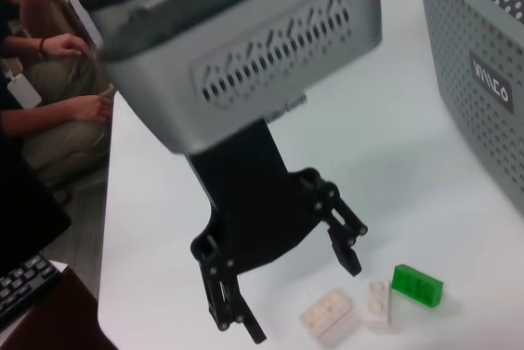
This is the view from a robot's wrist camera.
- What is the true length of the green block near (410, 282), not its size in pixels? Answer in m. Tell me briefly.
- At its longest, the green block near (410, 282) measures roughly 0.034 metres.
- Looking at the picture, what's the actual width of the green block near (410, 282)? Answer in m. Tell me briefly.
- The green block near (410, 282) measures 0.017 metres across.
